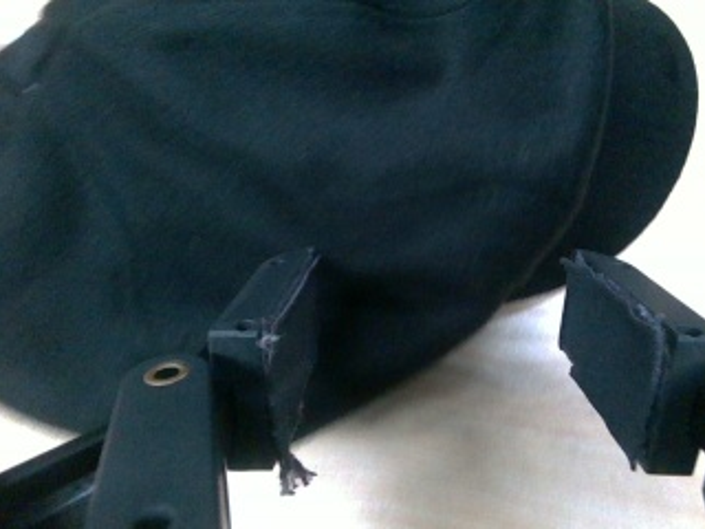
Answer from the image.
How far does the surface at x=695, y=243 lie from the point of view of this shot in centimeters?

16.9

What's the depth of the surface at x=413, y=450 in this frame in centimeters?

15.6

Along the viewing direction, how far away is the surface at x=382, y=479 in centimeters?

15.5

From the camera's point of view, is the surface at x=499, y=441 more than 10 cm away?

yes

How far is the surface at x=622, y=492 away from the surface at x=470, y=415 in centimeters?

5.1

